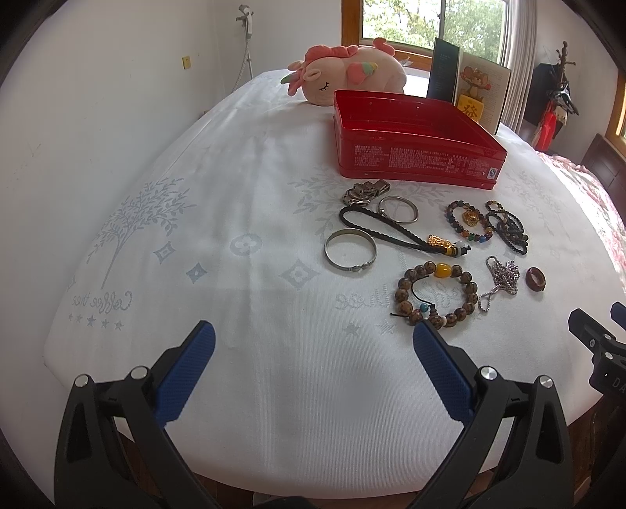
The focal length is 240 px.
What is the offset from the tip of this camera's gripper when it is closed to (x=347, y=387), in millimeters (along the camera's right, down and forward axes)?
(23, 56, 19)

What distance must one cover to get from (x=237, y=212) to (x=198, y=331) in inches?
7.91

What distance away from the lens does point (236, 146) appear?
386 millimetres

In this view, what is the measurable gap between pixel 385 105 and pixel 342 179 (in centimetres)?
25.6

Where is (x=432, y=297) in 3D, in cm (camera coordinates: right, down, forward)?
(10.2, 3.5, 18.9)

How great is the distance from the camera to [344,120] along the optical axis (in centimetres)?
43.4

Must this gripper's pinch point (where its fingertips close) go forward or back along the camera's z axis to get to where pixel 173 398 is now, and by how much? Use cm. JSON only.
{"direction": "back", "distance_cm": 6.7}

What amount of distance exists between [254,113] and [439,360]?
0.61 m

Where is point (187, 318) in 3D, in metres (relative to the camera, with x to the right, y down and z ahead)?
(-0.112, 0.054, 0.189)

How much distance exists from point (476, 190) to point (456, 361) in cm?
31.4

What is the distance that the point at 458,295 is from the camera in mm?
187

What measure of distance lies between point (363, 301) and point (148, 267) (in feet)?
0.76

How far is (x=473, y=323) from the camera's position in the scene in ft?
0.55

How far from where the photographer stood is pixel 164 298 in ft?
0.66

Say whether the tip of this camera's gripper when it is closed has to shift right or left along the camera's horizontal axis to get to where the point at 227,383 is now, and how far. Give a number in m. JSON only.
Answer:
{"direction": "left", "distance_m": 0.064}

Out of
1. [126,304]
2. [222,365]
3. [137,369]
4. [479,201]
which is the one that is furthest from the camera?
[479,201]

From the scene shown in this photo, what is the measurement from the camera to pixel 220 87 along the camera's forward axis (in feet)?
4.68

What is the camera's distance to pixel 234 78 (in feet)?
4.62

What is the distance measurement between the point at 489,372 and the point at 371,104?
489 mm

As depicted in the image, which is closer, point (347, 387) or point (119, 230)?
point (347, 387)

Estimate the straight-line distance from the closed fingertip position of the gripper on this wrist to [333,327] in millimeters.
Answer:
54

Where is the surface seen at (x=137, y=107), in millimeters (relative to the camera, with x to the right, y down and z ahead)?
(-858, -732, 758)

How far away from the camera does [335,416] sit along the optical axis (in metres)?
0.14

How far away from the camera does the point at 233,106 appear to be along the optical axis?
0.57 meters

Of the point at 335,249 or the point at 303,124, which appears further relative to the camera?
the point at 303,124

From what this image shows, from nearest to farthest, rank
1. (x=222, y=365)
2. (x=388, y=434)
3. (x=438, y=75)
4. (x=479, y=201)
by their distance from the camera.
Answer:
1. (x=388, y=434)
2. (x=222, y=365)
3. (x=479, y=201)
4. (x=438, y=75)

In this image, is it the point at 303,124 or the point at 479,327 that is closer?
the point at 479,327
